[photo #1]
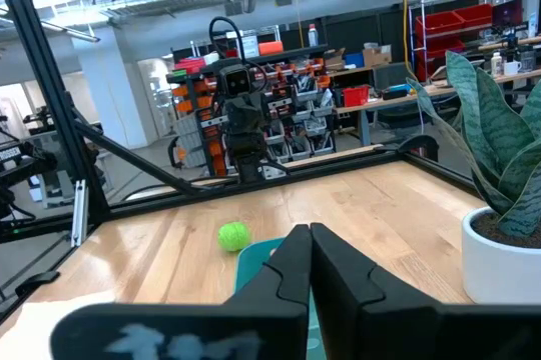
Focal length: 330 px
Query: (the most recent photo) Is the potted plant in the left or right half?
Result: right
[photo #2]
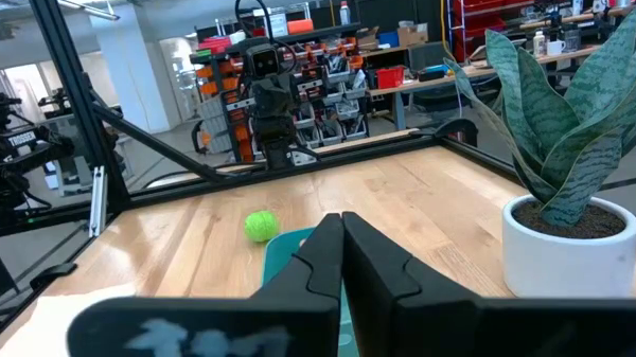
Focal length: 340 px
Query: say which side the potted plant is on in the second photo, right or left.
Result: right
